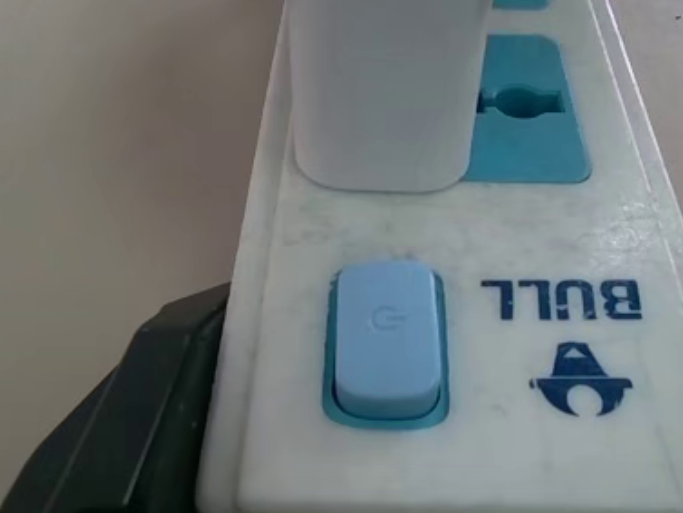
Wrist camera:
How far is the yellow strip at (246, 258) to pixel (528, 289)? no yellow strip visible
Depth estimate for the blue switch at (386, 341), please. 7.5 centimeters
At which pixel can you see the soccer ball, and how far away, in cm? can't see any soccer ball
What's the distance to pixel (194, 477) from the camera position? 7.2 centimeters
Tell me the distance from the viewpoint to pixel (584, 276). 8.4 centimeters
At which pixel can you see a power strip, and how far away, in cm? (468, 358), 7.8 centimeters
